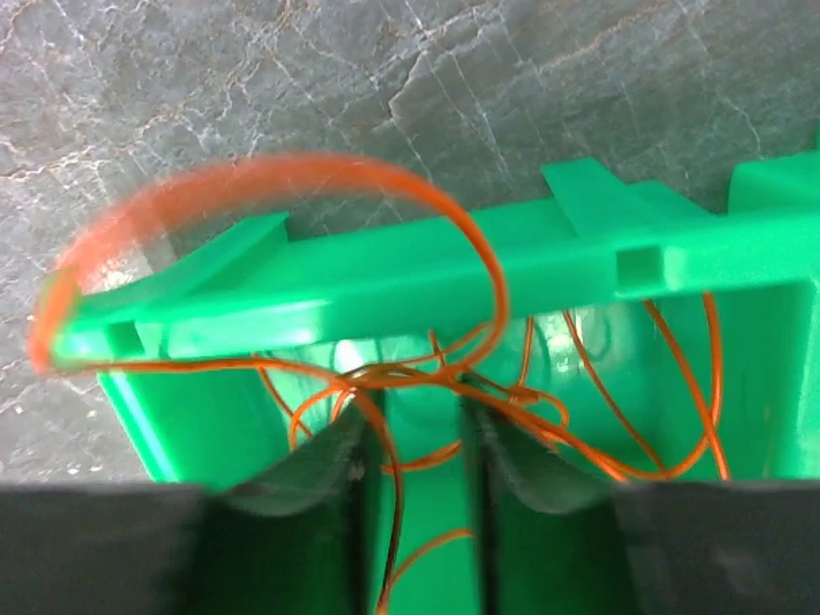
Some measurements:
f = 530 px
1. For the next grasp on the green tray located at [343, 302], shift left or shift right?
left
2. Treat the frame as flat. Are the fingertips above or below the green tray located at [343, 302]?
below
